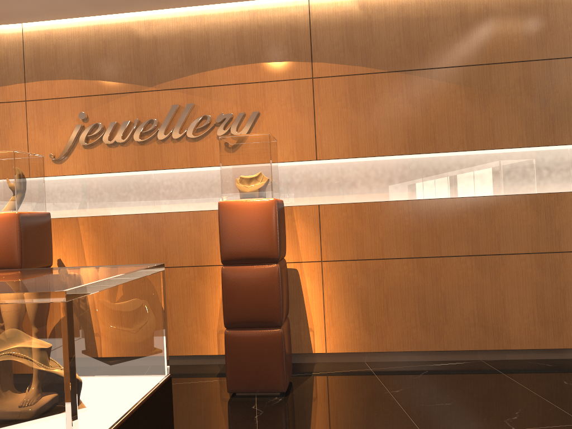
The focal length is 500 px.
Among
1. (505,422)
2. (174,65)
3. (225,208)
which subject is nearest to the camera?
(505,422)

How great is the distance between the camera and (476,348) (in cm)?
434

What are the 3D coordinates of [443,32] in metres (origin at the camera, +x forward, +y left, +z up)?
(4.36, -1.39, 1.60)

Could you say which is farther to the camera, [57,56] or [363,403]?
[57,56]

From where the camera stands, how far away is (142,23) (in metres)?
4.67

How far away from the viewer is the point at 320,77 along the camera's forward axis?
4.49 metres

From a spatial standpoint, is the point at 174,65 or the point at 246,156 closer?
the point at 246,156

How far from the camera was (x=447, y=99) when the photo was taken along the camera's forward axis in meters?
4.36

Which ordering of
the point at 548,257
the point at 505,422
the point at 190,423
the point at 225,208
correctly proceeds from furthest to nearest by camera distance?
the point at 548,257 > the point at 225,208 > the point at 190,423 > the point at 505,422

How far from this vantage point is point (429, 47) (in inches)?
172

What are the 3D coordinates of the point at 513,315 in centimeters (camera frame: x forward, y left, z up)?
(431, -198, -88)

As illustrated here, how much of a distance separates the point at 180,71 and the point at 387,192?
2.22 metres

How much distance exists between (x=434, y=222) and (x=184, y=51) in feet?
9.11

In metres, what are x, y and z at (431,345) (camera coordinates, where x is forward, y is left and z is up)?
(4.38, -1.29, -1.16)

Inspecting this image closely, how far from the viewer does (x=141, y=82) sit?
4.67 metres

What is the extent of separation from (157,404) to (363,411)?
2214 millimetres

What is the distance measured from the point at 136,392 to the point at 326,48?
3759mm

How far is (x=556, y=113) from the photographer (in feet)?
14.0

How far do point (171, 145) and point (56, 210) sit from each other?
1296 millimetres

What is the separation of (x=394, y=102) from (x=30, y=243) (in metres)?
3.32

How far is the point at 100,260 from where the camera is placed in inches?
186

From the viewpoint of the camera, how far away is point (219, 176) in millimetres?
4597

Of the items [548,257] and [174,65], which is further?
[174,65]
